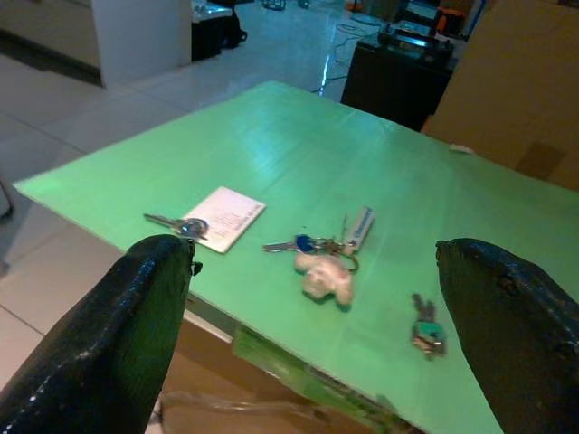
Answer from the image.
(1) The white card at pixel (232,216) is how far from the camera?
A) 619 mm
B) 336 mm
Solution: B) 336 mm
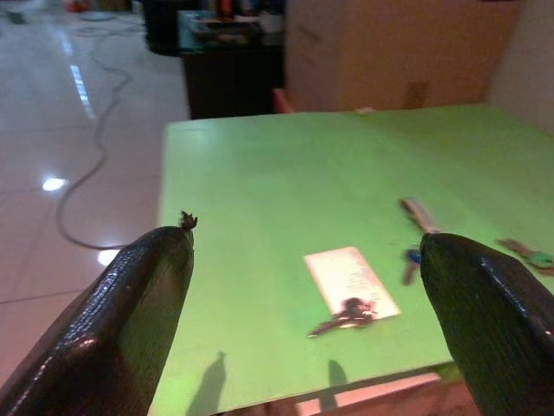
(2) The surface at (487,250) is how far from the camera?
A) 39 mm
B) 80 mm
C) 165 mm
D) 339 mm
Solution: B) 80 mm
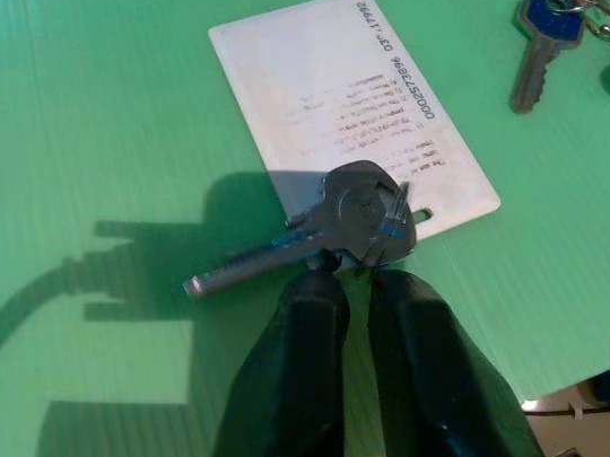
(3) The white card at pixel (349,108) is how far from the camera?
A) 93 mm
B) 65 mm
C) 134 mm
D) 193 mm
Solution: C) 134 mm
